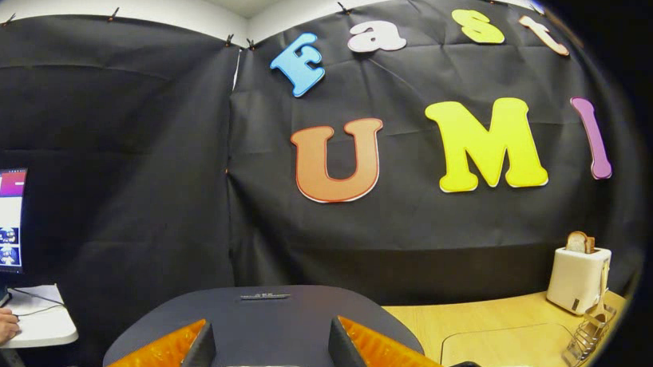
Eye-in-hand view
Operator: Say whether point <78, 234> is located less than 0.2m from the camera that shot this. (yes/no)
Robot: no
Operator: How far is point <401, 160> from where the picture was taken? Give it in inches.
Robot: 27.6
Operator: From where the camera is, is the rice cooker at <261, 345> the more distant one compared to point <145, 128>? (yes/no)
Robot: no
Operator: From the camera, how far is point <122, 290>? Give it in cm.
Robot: 53.8
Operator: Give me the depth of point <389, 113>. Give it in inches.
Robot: 29.3
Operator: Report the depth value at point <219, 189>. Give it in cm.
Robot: 85.5
